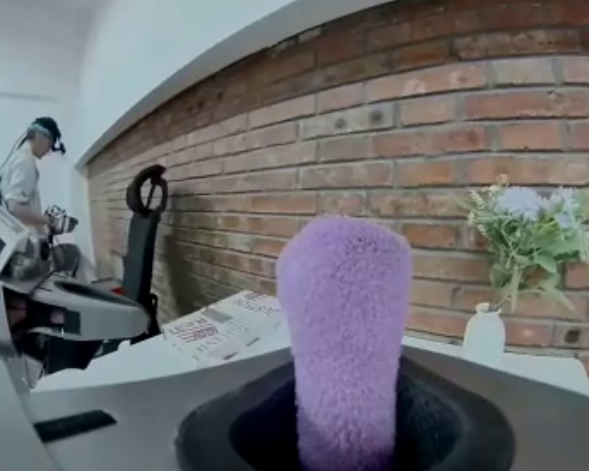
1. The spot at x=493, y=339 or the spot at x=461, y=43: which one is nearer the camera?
The spot at x=493, y=339
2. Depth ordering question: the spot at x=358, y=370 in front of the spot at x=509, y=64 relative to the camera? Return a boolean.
True
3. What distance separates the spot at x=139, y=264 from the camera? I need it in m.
0.729m
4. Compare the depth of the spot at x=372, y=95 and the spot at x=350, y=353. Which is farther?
The spot at x=372, y=95
